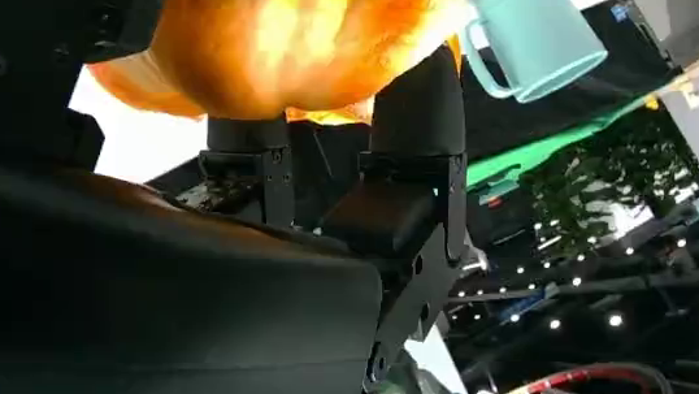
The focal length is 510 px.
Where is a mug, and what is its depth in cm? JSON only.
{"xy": [543, 42], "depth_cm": 38.1}
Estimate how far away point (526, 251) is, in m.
3.24
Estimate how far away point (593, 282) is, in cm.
499.8
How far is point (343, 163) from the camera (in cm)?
79.9
